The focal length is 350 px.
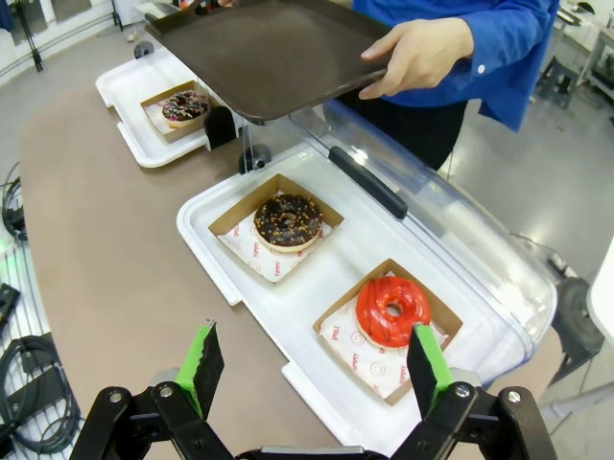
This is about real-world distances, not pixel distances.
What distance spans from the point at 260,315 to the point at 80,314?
10.50 inches

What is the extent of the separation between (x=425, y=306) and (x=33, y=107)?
2847 millimetres

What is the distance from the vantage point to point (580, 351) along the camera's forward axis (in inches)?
36.45

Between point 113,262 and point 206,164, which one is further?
point 206,164

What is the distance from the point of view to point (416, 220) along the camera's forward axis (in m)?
0.275

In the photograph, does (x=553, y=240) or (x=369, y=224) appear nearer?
(x=369, y=224)

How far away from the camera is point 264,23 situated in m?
0.446

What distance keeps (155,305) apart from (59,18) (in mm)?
3461

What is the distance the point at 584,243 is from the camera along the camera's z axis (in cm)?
162.6

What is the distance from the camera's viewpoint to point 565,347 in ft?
3.222

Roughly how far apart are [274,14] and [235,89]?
21.5 cm

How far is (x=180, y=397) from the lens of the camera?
0.089 metres

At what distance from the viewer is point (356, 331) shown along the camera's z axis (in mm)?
416

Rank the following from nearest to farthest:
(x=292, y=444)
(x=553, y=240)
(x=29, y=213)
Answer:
1. (x=292, y=444)
2. (x=29, y=213)
3. (x=553, y=240)

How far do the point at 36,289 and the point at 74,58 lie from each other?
278.0 centimetres

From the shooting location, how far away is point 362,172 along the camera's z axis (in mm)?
295

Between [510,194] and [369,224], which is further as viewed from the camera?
[510,194]

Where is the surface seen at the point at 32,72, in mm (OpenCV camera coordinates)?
(-2574, -1548, 2213)

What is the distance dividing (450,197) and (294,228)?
0.220m

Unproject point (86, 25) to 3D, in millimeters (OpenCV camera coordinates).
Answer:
(-2122, -2045, 2383)

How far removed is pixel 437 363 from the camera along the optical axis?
4.13 inches

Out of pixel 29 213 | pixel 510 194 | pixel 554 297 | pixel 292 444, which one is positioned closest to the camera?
pixel 554 297

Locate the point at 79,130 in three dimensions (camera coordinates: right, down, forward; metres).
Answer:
(-0.512, -0.240, 0.632)
